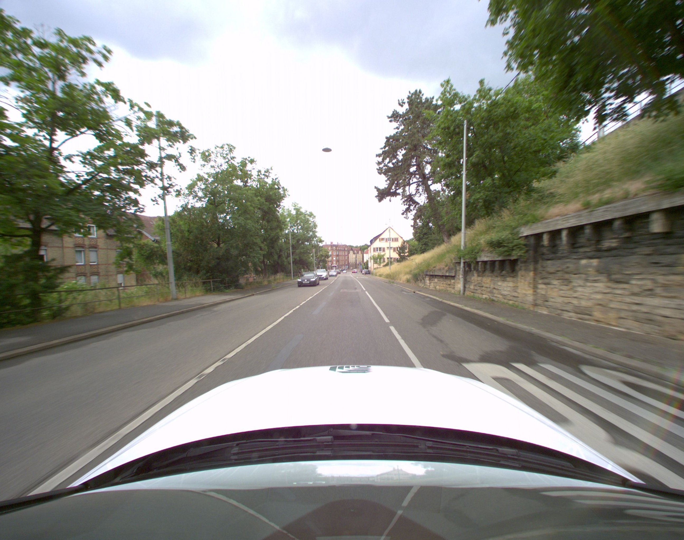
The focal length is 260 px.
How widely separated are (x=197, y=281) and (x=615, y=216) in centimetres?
1798

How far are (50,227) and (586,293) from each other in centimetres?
1761

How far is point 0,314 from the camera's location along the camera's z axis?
6.98m

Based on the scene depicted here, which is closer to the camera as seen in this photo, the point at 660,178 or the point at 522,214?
the point at 660,178

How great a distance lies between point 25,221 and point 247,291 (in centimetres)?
1117

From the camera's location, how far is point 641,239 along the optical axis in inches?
207

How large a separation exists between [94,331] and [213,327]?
2986 millimetres

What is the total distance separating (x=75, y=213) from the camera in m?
8.28

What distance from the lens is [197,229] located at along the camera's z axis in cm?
1730

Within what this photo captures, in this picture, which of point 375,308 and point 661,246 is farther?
point 375,308

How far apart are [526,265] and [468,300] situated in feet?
10.3

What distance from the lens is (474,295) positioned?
11927 mm

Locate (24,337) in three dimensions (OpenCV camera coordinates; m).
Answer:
(-7.54, 1.59, 5.99)

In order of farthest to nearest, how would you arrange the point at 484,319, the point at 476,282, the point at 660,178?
the point at 476,282
the point at 484,319
the point at 660,178

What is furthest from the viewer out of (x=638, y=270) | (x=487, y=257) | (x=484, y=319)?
(x=487, y=257)

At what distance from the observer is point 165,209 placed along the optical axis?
12931 millimetres

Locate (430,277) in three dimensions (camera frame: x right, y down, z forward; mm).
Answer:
(5981, 618, 18220)

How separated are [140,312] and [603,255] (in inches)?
566

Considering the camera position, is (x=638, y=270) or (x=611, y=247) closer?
(x=638, y=270)

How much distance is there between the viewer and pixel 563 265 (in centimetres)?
722

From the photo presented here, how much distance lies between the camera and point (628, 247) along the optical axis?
549 centimetres

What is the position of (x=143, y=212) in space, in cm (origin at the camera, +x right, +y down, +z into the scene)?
(-934, -252, 1173)

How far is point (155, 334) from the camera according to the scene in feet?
21.7
